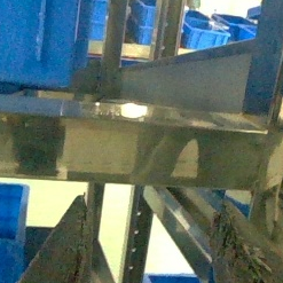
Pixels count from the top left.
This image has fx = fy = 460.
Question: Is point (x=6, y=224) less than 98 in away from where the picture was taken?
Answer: yes

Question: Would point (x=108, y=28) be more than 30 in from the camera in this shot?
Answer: yes

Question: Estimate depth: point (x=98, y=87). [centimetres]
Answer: Somewhere near 101.5 cm.

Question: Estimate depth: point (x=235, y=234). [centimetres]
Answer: The camera is 8.6 cm from point (x=235, y=234).

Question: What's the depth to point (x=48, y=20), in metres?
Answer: It's 0.290 m away.

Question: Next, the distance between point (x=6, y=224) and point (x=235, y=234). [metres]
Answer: Straight line: 1.035 m.

